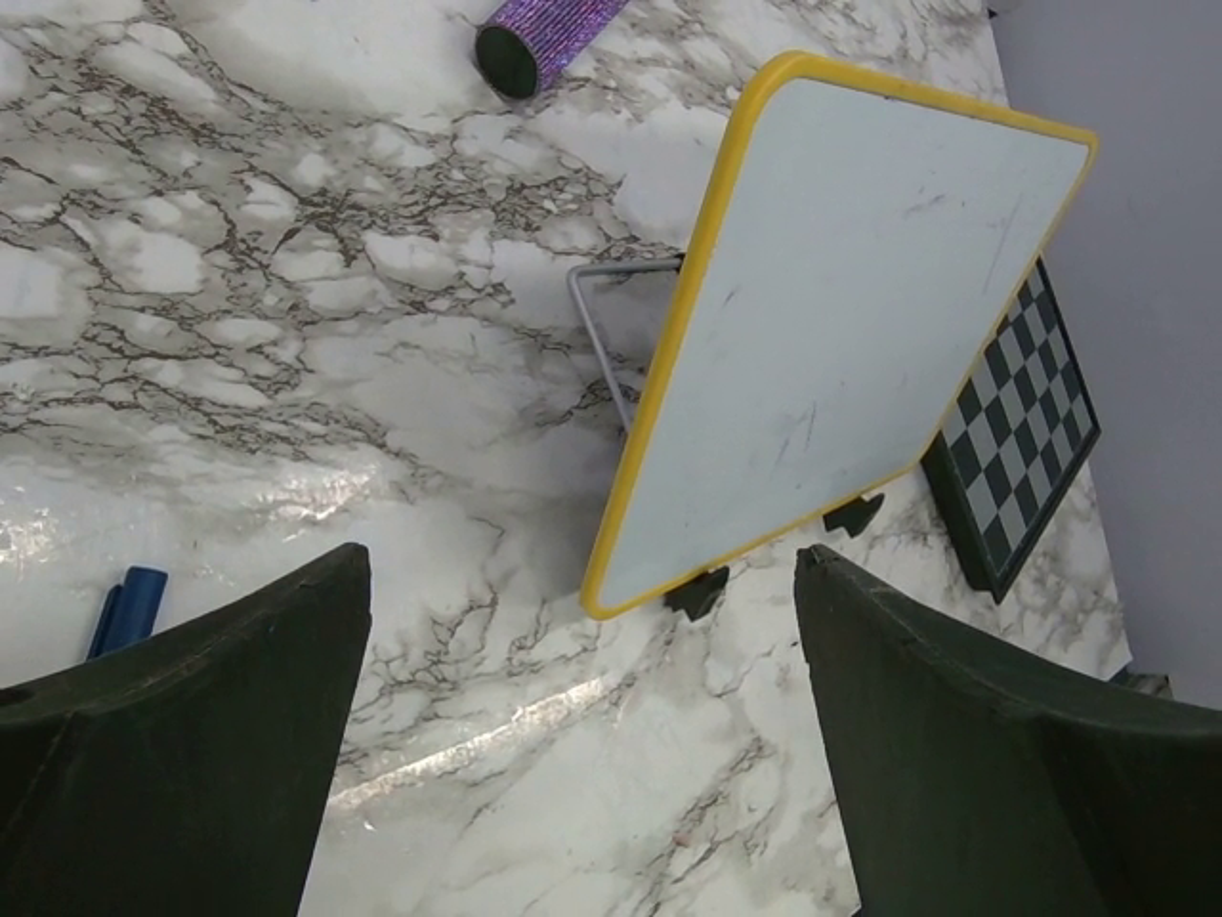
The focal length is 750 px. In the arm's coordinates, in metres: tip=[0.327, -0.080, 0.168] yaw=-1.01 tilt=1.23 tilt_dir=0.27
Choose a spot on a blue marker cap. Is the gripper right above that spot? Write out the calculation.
Blue marker cap: at (126, 608)
Spot straight below the gripper: (330, 607)
Gap right in the picture ≈ -0.063 m
Gap up in the picture ≈ -0.004 m
Picture right, in the arm's axes = (cos(yaw), sin(yaw)) = (cos(-1.01), sin(-1.01)) = (0.532, -0.847)
Picture up, in the arm's axes = (-sin(yaw), cos(yaw)) = (0.847, 0.532)
Move = gap right · picture right + gap up · picture up = -0.063 · (0.532, -0.847) + (-0.004) · (0.847, 0.532) = (-0.037, 0.051) m
Goal = tip + move = (0.327, -0.080) + (-0.037, 0.051) = (0.290, -0.029) m
Length of the move = √((-0.037)² + 0.051²) = 0.063 m
Lined up (within 0.02 m)? 0.063 ≥ 0.02, so no
